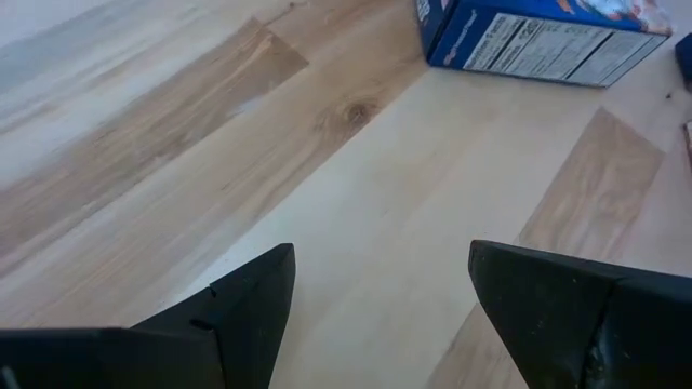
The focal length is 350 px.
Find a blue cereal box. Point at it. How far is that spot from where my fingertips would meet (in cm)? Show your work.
Where the fingertips would meet: at (381, 259), depth ~ 11.0 cm
Blue cereal box: at (560, 41), depth ~ 18.0 cm
Forward = object depth - fingertip depth = 18.0 - 11.0 = 7.0 cm
Right of the fingertips ~ 9.9 cm
Down from the fingertips ~ -10.0 cm
Straight-line distance = sqrt(forward**2 + right**2 + down**2) = sqrt(7.0**2 + 9.9**2 + (-10.0)**2) = 15.7 cm
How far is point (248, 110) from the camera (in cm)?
16.0
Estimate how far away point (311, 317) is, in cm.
13.0
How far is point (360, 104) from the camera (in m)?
0.175
